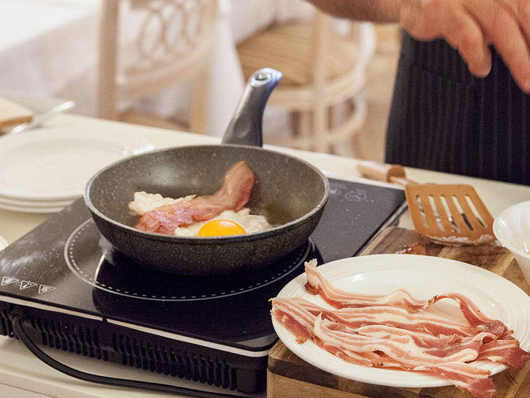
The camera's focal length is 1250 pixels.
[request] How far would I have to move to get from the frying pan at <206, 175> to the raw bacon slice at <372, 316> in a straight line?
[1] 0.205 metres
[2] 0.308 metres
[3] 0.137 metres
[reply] [2] 0.308 metres
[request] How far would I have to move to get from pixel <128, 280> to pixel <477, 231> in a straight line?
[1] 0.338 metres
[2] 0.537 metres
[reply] [1] 0.338 metres
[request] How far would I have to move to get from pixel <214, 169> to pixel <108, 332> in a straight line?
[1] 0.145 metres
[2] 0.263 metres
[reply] [2] 0.263 metres
